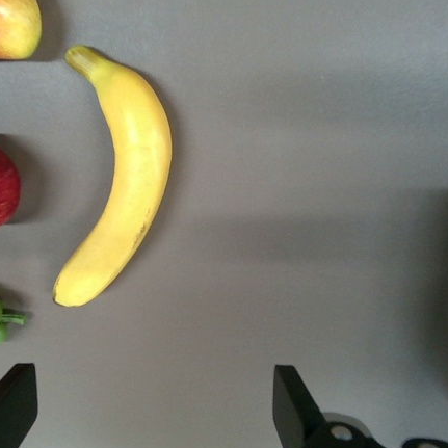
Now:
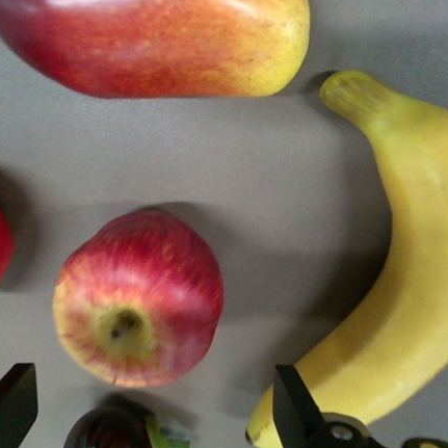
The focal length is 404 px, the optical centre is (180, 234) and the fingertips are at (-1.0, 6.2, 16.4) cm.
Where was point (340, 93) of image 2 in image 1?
[72, 58]
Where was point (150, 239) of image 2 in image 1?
out of view
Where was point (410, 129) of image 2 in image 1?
[106, 79]
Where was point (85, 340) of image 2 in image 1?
out of view
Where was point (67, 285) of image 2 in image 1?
out of view
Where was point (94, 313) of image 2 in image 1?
out of view
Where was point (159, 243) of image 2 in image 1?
out of view
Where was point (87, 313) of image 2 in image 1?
out of view
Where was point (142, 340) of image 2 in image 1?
out of view
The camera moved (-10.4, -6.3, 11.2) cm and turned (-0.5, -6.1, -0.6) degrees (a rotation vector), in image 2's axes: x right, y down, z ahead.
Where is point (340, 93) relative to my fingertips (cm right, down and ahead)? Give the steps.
Match in image 1: (72, 58)
Lens distortion: small
Without the rotation = (72, 58) rotated by (0.5, 6.1, 0.6) degrees = (118, 57)
Parallax in x = 118 − 340 = -222 px
Pixels from centre = 118 − 180 = -62 px
Depth = (focal length × move right − pixels from centre × move ahead) ÷ parallax = (404 × (-10.4) − (-62) × 11.2) ÷ (-222) = (-4201.6 − (-694.4)) ÷ (-222) = -3507.2 ÷ (-222) = 15.8 cm
Right of the camera = (x − centre x) × depth ÷ focal length = (340 − 180) × 15.8 ÷ 404 = 6.3 cm
Down from the camera = (y − centre y) × depth ÷ focal length = (93 − 234) × 15.8 ÷ 404 = -5.5 cm
Offset = (right, down, depth) − fingertips = (6.3, -5.5, 15.8) − (-1.0, 6.2, 16.4) = (7.3, -11.7, -0.6) cm
Is that point where the fingertips would close? no
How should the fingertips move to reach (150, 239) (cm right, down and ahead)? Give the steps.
Match in image 1: out of view, so can't triangulate
Estimated depth ≈ 15.7 cm
Right of the camera = (x − centre x) × depth ÷ focal length = (150 − 180) × 15.7 ÷ 404 = -1.2 cm
Down from the camera = (y − centre y) × depth ÷ focal length = (239 − 234) × 15.7 ÷ 404 = 0.2 cm
Offset = (right, down, depth) − fingertips = (-1.2, 0.2, 15.7) − (-1.0, 6.2, 16.4) = (-0.2, -6.0, -0.7) cm
Is that point where the fingertips would close? no
